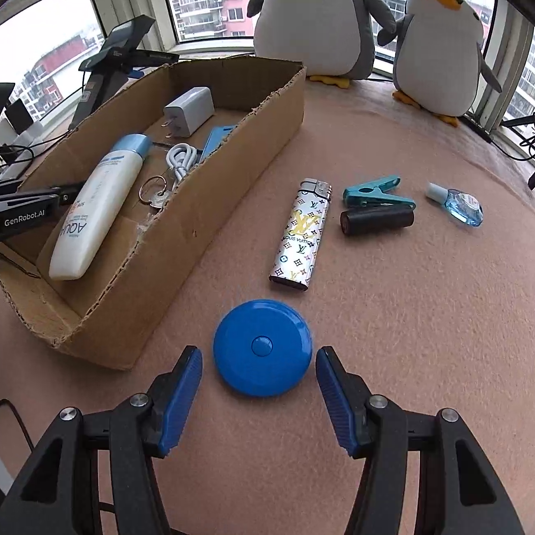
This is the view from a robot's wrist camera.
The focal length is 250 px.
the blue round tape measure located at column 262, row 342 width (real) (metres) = 0.049
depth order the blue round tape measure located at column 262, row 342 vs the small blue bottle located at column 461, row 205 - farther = small blue bottle
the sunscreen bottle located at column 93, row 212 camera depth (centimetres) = 14.2
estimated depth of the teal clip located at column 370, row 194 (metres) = 0.156
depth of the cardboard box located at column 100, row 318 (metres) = 0.088
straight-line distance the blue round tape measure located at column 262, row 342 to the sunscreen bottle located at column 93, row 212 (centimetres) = 14.0
